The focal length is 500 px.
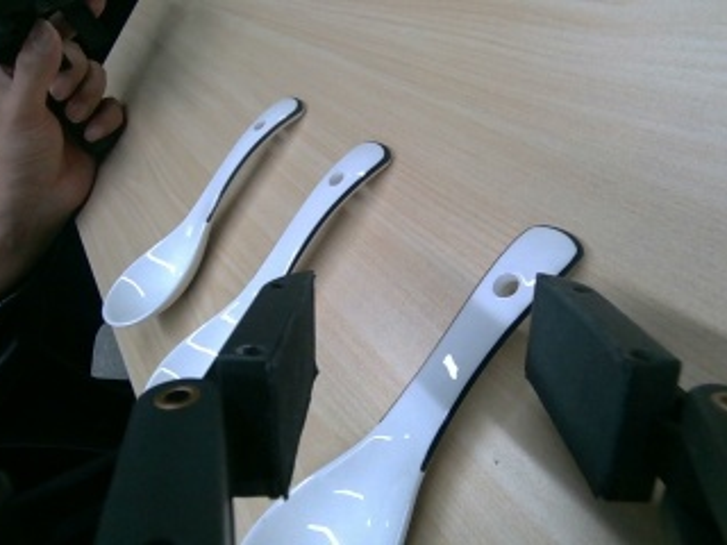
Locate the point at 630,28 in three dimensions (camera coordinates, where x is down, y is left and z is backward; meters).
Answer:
(-0.067, -0.073, -0.132)

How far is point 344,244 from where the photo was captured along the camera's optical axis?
0.587 feet

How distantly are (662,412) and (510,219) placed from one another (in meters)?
0.079

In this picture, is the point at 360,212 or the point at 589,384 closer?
the point at 589,384

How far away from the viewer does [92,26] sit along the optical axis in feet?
1.120

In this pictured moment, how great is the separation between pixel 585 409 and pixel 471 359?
45mm

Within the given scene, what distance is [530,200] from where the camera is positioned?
136 millimetres

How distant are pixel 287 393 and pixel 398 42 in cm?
16.2

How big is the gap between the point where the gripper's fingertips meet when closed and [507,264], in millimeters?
30

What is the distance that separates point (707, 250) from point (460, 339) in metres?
0.058

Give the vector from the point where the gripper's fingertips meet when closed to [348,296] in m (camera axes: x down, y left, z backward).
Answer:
(0.002, 0.016, -0.057)

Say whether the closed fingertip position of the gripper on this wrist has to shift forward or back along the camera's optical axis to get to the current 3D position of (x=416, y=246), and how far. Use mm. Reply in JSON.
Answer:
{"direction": "forward", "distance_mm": 45}

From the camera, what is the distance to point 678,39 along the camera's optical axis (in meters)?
0.122

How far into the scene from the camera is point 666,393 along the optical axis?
0.066m

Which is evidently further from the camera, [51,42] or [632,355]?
[51,42]

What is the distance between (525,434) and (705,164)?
75 mm

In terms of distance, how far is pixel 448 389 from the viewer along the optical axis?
12.2 centimetres

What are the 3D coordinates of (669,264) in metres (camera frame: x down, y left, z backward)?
(-0.002, -0.068, -0.109)

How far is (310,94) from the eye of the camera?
224mm

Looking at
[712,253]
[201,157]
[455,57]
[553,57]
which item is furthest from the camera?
[201,157]

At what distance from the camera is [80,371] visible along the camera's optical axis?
427 millimetres

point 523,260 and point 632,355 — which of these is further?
point 523,260

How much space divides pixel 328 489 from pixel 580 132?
118 mm

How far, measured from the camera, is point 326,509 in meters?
0.131

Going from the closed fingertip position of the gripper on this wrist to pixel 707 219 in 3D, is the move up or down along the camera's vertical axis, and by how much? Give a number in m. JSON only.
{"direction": "up", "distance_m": 0.018}

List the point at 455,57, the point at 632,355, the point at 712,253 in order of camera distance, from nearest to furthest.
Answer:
the point at 632,355 → the point at 712,253 → the point at 455,57

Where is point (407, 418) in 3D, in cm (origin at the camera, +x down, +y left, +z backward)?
(3.8, -1.1, -12.7)
